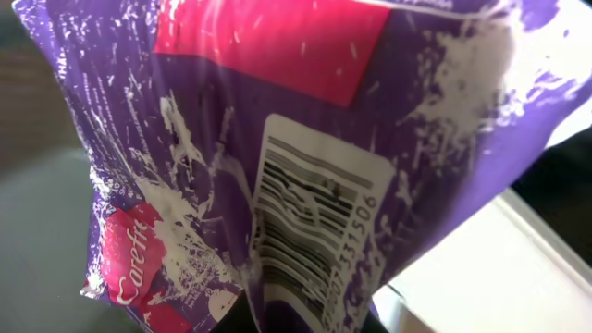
Operator: From the camera's point of view, is the spot at (71, 264) or the spot at (536, 248) farther away?
Robot: The spot at (536, 248) is further away.
Operator: Give the depth of the spot at (491, 289) relative to the camera.
Robot: Around 0.64 m.
Operator: What is the true 3D distance from the spot at (542, 204) to the spot at (80, 180)?
Robot: Straight line: 0.85 m.
Operator: For this image, determine the depth of the spot at (80, 180).
Robot: About 0.46 m from the camera.
Operator: How much further from the lens than the spot at (542, 204) is the spot at (416, 284)?
Robot: Something like 0.10 m.
Operator: Between the spot at (71, 264) and the spot at (491, 289), what's the distance?
Robot: It comes to 0.77 m.
